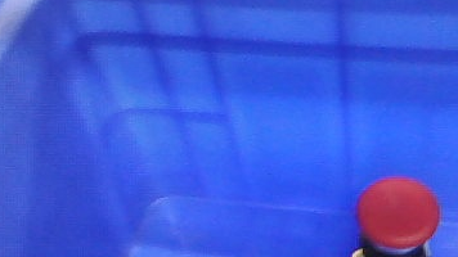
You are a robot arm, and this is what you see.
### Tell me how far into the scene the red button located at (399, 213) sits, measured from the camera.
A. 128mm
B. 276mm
B.

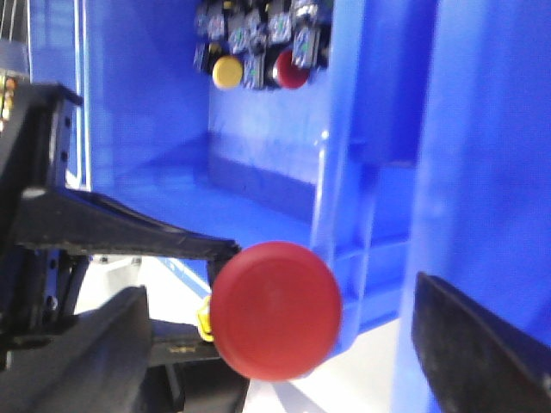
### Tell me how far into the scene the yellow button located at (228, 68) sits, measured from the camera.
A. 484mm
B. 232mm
A.

